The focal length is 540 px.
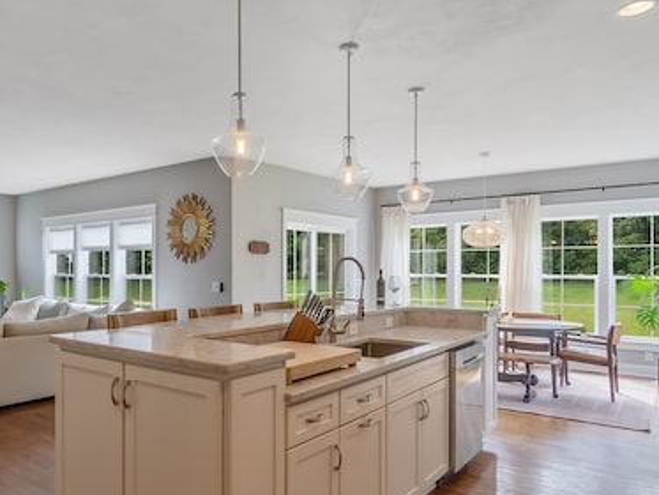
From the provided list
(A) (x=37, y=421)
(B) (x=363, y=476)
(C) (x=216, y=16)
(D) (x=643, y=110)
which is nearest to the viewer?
(B) (x=363, y=476)

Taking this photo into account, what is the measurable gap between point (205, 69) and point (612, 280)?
6090mm

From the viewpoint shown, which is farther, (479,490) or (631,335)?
(631,335)

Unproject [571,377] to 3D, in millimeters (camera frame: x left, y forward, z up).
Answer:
(-2888, 6937, -1607)

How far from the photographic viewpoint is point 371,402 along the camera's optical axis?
8.00ft

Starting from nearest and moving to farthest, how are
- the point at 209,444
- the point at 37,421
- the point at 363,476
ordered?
the point at 209,444
the point at 363,476
the point at 37,421

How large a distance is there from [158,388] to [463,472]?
8.29ft

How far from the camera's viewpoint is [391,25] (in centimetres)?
314

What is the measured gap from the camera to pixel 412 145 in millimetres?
6065

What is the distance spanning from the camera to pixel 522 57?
3.71 m

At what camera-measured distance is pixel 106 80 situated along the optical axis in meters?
3.74

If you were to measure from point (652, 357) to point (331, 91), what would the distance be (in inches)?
220

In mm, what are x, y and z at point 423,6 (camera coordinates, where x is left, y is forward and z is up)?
(-454, 2953, 1227)

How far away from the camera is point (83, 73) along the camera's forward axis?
359cm

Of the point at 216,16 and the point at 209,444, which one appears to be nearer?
the point at 209,444

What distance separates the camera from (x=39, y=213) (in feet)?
28.2

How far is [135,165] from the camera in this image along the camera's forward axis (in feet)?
22.1

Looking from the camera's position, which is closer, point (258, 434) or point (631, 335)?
point (258, 434)

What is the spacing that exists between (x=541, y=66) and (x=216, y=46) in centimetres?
215

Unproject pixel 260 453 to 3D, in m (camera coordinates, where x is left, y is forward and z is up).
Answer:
(0.24, 1.77, -0.70)

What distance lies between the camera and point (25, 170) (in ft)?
22.4

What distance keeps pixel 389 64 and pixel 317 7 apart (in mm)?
953

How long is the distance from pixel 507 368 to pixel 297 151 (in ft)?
12.5
